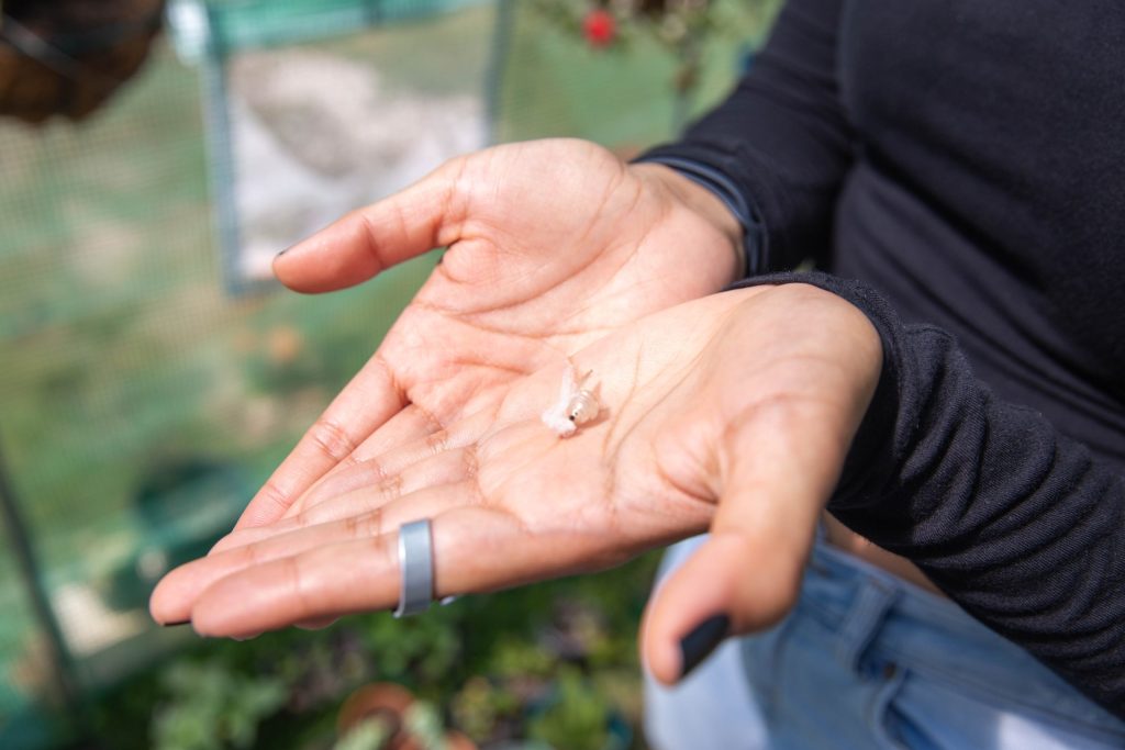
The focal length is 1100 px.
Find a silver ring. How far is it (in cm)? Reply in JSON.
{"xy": [415, 568], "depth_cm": 24.7}
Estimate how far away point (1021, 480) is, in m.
0.258
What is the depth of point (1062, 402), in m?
0.300
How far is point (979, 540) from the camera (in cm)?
26.1
